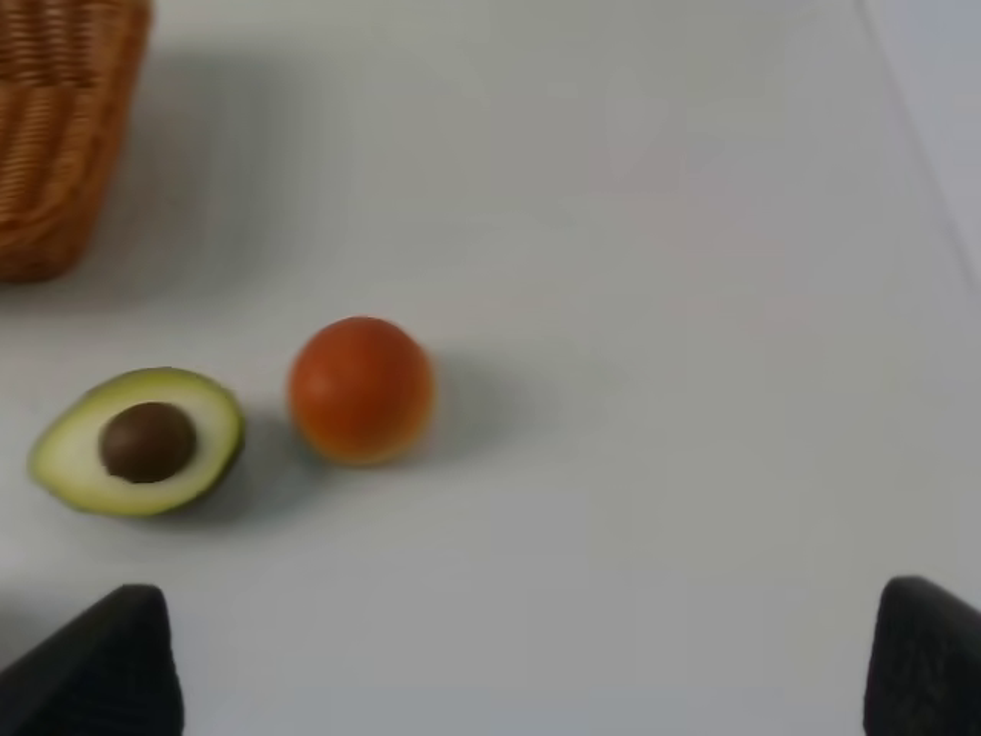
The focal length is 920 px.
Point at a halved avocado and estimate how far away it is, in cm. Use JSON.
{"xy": [138, 442], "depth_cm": 38.2}
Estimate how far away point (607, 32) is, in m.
0.586
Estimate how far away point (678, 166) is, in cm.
52.7
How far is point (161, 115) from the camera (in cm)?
53.9
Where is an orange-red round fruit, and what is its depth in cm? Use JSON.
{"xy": [360, 390], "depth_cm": 38.9}
